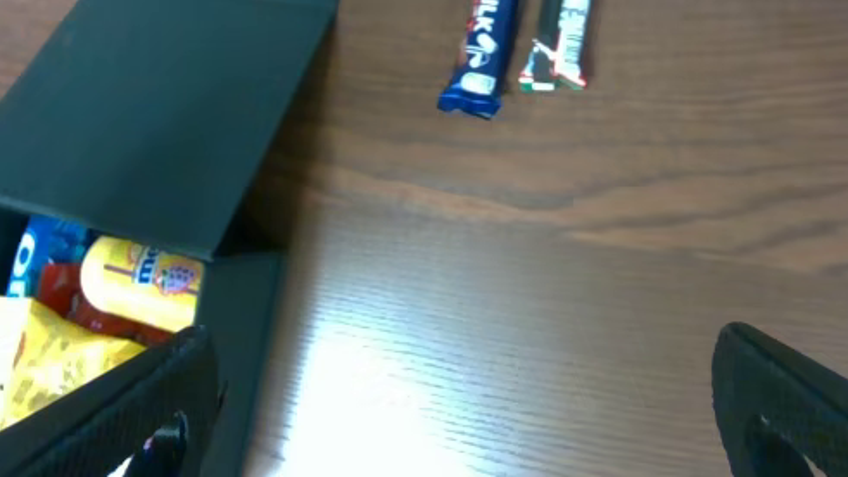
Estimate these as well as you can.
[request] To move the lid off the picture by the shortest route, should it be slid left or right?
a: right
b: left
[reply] b
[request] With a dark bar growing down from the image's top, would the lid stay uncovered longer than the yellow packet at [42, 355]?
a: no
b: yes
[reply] a
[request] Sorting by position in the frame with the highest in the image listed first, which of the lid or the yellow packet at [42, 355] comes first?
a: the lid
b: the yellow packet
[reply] a
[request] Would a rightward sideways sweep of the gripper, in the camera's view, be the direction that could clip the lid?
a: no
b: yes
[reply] a
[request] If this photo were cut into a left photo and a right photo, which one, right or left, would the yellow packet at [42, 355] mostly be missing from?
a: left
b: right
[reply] b
